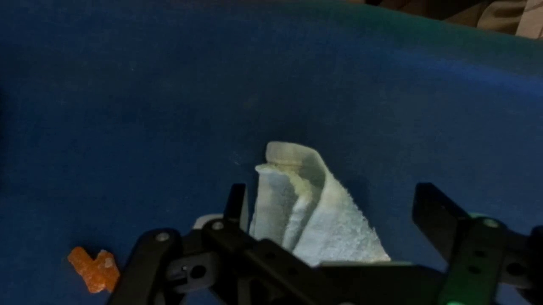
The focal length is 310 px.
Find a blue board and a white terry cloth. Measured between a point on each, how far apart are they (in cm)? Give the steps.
Blue board: pixel (153, 87), depth ≈ 18.5 cm
White terry cloth: pixel (308, 216), depth ≈ 16.8 cm
Gap in the image plane ≈ 11.6 cm
Depth gap = 18.5 − 16.8 = 1.7 cm
Straight-line distance = √(gap in the image plane² + depth gap²) = √(11.6² + 1.7²) = 11.7 cm
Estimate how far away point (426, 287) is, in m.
0.086
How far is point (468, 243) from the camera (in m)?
0.096
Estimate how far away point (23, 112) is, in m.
0.188
